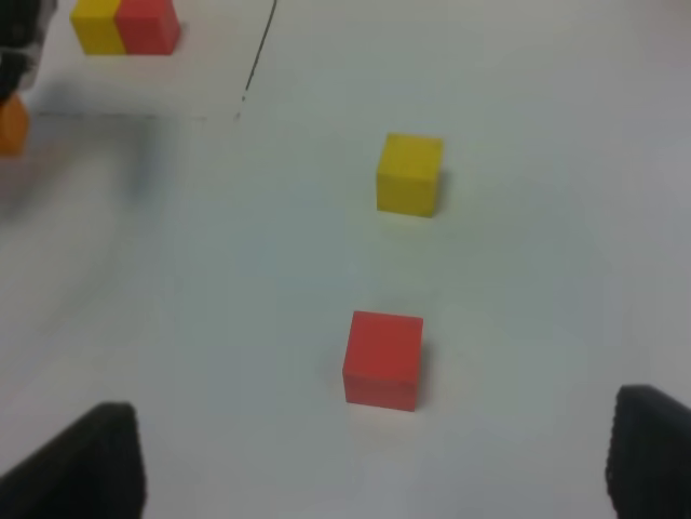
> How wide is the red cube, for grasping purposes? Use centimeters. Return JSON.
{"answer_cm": 4.1}
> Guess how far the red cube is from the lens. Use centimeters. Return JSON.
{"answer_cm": 35.6}
